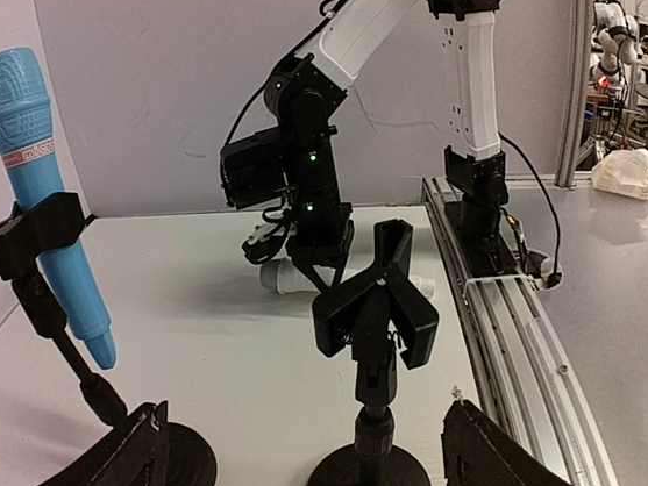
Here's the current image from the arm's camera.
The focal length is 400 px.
Report the depth value at pixel (165, 307). [mm] 534
Range to pixel (106, 19) in mm? 591
depth of pixel (618, 355)
[mm] 374
Depth estimate for pixel (519, 437), please. [mm] 318
Estimate how far from the lens pixel (325, 251) is. [mm] 444
